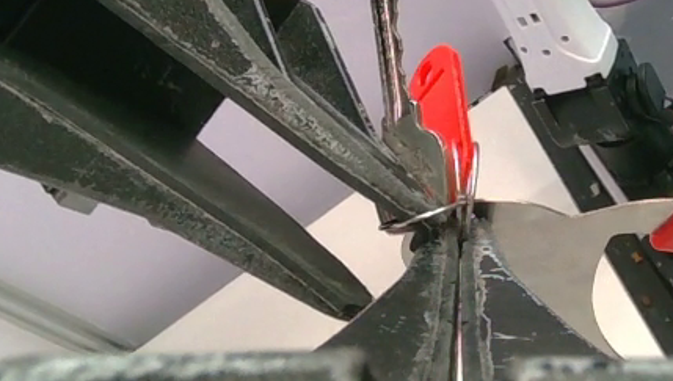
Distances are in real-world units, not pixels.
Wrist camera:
Distance, the spot at pixel (167, 267) to the spot at pixel (143, 24)?
91.8 cm
Tell me if the spot at pixel (91, 119) is nearer to the camera than 9 cm.
no
Where along the depth axis is the spot at pixel (383, 344), counting from the camera?
8.2 cm
